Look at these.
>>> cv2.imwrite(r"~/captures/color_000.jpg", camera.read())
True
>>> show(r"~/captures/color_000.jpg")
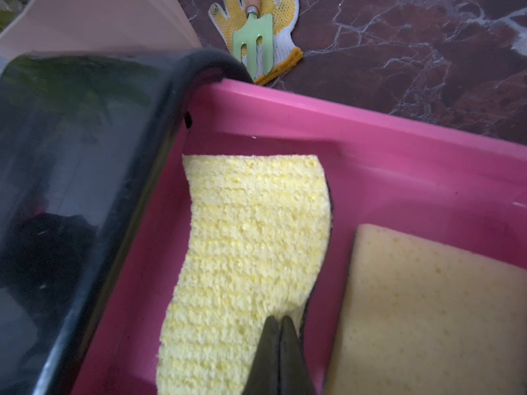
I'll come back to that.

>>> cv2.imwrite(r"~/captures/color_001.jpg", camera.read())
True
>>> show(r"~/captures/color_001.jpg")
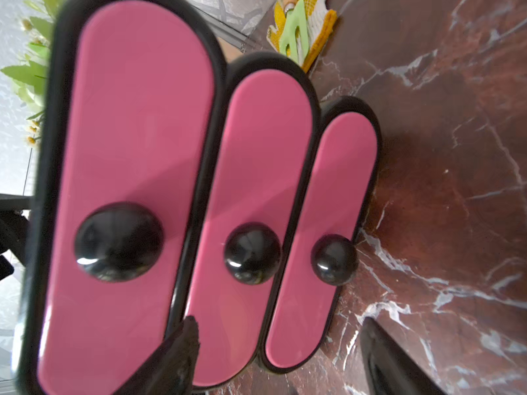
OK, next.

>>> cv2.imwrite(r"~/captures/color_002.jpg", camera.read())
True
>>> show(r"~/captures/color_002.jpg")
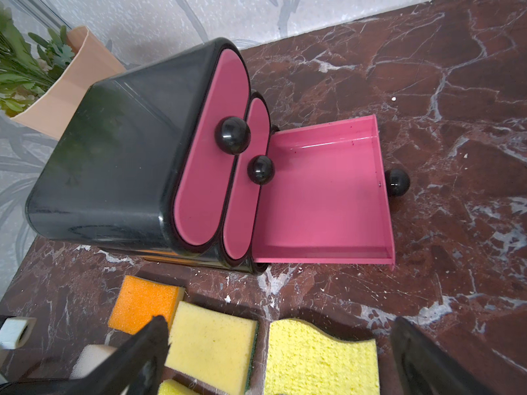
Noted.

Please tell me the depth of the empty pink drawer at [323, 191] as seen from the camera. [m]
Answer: The empty pink drawer at [323, 191] sits about 0.295 m away.
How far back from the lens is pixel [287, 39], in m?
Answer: Depth: 0.465 m.
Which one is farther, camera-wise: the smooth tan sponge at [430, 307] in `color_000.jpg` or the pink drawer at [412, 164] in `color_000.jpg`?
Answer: the pink drawer
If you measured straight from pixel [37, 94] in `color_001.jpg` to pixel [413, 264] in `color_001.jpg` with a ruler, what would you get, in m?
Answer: 0.438 m or so.
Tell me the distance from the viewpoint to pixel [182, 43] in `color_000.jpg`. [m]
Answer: The depth is 0.307 m.
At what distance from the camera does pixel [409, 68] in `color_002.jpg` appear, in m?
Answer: Approximately 0.319 m.
